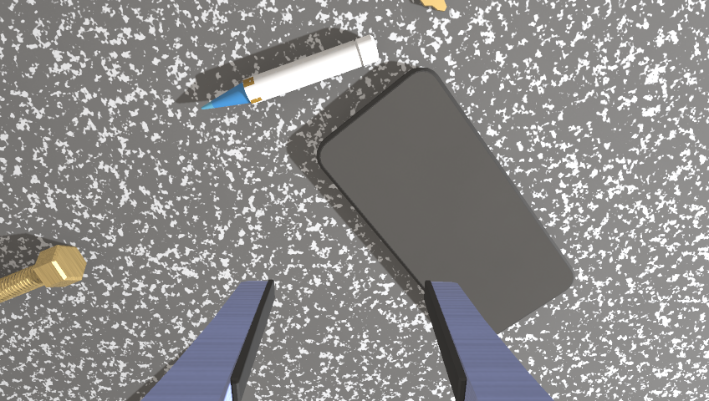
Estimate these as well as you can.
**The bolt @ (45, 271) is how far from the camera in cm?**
20.3 centimeters

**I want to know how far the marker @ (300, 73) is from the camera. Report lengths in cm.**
18.4 centimeters

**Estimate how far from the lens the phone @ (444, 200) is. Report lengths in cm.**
20.7 centimeters

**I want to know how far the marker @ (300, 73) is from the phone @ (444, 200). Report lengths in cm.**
9.2 centimeters

